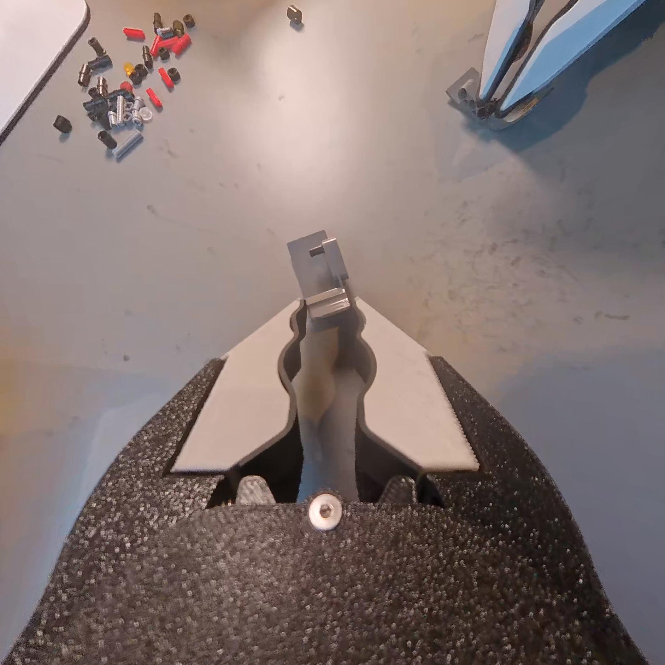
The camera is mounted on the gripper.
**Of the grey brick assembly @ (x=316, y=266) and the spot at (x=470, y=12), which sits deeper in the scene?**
I'd go with the spot at (x=470, y=12).

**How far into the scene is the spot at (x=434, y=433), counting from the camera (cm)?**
I'd estimate 7.1cm.

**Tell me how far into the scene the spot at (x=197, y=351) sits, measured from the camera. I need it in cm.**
The camera is 16.5cm from the spot at (x=197, y=351).

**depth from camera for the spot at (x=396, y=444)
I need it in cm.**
The camera is 6.9cm from the spot at (x=396, y=444).

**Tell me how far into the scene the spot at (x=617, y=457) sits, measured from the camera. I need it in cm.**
Somewhere near 13.2cm.

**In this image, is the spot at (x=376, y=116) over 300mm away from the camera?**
No.

